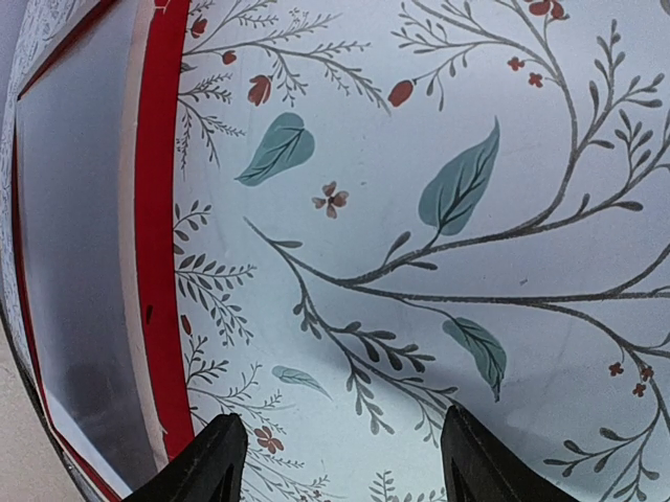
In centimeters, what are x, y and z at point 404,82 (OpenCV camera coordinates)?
(1.9, -4.7, 9.1)

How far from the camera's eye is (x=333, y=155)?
104 millimetres

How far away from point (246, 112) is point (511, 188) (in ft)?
0.301

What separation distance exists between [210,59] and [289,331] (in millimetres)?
112

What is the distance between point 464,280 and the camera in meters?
0.090

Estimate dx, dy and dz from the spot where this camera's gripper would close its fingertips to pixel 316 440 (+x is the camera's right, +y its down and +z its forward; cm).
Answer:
(-0.9, 1.9, 2.7)

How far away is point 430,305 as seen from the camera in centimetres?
9.5

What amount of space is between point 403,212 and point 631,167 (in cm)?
6.3

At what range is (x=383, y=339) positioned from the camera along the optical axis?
0.103m

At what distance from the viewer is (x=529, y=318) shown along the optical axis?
82mm

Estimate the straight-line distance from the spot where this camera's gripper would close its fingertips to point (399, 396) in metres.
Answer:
0.021

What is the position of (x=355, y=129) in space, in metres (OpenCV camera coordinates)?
(0.005, -0.035, 0.100)

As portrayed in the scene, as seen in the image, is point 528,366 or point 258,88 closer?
point 528,366

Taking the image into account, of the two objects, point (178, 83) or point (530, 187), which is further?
point (178, 83)

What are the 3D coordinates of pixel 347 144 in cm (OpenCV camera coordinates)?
(0.3, -3.1, 10.2)

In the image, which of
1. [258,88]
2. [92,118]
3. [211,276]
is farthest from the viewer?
[92,118]

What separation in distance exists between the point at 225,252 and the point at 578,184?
0.387 feet

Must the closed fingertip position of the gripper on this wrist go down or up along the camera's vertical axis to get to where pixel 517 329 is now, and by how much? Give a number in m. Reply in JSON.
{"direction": "up", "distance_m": 0.031}

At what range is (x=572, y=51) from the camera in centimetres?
6.8

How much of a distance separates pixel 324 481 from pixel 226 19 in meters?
0.191

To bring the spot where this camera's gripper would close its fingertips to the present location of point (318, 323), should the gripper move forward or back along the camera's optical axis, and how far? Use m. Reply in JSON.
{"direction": "forward", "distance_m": 0.020}

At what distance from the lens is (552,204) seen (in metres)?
0.077

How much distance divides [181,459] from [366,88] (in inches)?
4.28

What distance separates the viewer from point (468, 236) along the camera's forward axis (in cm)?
8.8

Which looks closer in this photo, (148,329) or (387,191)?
(387,191)

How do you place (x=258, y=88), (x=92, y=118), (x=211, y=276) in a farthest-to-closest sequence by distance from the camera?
(x=92, y=118) > (x=211, y=276) > (x=258, y=88)

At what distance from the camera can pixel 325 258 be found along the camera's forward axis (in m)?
0.110
